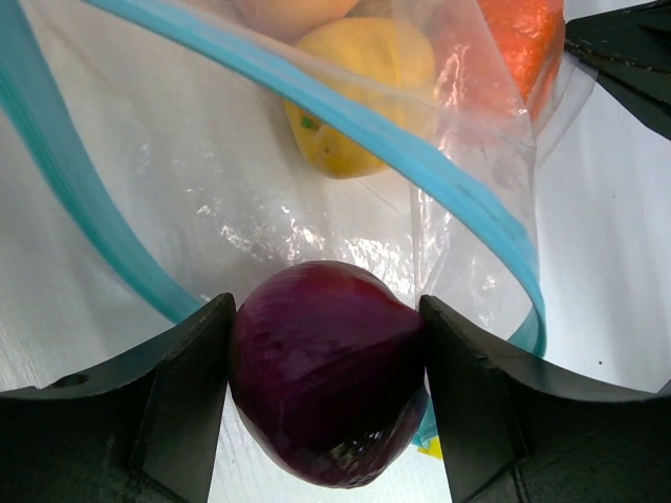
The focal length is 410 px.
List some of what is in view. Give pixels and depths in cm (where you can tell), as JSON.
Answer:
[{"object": "yellow fruit", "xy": [362, 94], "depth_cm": 16.0}, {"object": "light-blue zip strip", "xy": [362, 126]}]

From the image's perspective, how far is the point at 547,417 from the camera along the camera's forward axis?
60 mm

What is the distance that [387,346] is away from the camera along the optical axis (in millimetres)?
109

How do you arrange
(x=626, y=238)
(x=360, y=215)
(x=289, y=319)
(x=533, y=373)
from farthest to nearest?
(x=626, y=238) → (x=360, y=215) → (x=289, y=319) → (x=533, y=373)

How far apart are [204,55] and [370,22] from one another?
0.221 feet

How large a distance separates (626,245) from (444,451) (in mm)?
317

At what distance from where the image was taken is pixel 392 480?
0.689 ft

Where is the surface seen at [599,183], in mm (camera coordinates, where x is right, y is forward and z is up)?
(207, 320, 56)

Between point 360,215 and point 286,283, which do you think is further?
point 360,215

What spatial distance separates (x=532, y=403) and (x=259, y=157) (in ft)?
0.475

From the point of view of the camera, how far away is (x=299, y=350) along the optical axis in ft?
0.342

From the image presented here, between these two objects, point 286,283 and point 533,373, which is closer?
point 533,373

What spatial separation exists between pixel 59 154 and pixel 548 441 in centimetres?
16.3

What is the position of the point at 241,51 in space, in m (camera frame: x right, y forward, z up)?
(-0.038, 0.160, 0.080)

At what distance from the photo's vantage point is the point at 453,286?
9.35 inches

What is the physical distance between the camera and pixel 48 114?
139mm

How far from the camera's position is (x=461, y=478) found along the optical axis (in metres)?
0.100

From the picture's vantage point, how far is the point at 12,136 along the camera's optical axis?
13.4cm
